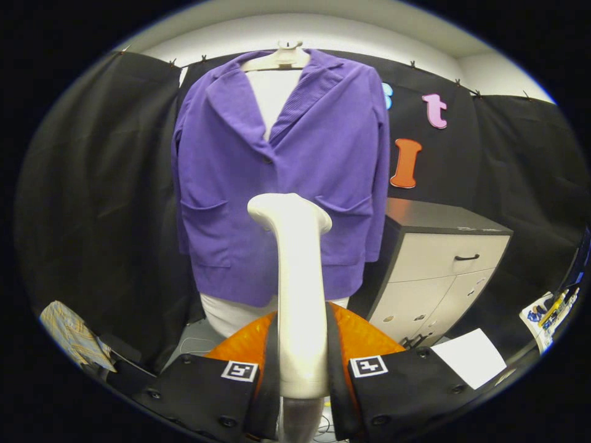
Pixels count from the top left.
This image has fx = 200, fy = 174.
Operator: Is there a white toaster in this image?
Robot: no
Operator: Locate the white garment steamer with one point. If it isn't there, say "n/a".
Robot: (299, 283)
Operator: How far away does the white mannequin torso @ (237, 314) sit from the point where this was shot? If it isn't there, say "n/a".
Robot: approximately 0.440 m
Operator: Where in the image can you see the grey cabinet? If it isn't there, say "n/a".
Robot: (441, 264)
Operator: Locate the purple jacket and estimate the distance from the camera (m). If it isn't there, say "n/a".
Robot: (281, 166), 0.324 m
Operator: How much is the distance from pixel (364, 231) to pixel (188, 257)?
Robot: approximately 1.119 m
Operator: How far off is pixel (417, 231) from whoever took this picture?
Robot: approximately 0.390 m
